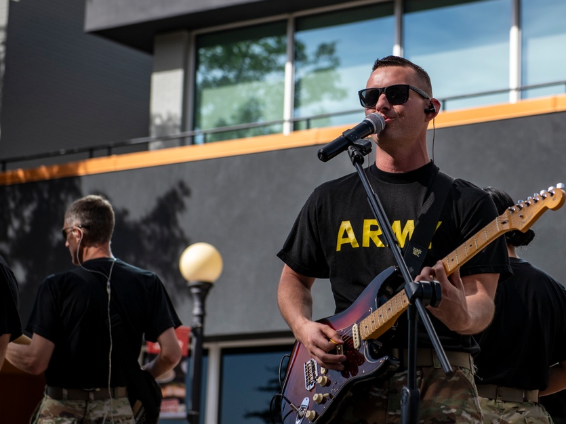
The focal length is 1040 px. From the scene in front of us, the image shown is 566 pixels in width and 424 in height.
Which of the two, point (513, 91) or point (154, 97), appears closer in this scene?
point (513, 91)

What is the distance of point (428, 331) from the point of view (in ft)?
10.7

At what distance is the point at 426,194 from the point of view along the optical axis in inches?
153

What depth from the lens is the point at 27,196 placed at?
49.2ft

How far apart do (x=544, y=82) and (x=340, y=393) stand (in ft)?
30.9

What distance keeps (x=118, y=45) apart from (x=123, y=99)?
1.02m

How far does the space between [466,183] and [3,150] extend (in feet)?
44.6

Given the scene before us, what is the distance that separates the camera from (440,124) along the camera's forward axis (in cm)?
1203

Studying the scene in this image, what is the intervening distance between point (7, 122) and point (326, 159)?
13662mm

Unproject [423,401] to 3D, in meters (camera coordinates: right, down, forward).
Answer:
(0.49, 0.67, 3.63)

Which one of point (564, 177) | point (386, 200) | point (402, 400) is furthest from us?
point (564, 177)

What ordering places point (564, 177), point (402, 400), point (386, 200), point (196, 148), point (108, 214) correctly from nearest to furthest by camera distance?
point (402, 400), point (386, 200), point (108, 214), point (564, 177), point (196, 148)

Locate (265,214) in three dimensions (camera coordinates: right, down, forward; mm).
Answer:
(-222, 30, 13048)

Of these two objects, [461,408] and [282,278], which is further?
[282,278]

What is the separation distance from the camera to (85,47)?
59.3 ft

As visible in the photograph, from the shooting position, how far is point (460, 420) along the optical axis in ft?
11.8

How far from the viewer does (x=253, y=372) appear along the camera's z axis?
13.2m

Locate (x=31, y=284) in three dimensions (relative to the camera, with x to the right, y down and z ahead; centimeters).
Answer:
(-351, 101, 1448)

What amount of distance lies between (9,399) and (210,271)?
2.92 metres

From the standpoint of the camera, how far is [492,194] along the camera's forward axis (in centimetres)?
521

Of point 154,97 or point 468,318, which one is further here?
point 154,97

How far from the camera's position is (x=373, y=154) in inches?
362

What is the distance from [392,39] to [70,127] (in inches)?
259
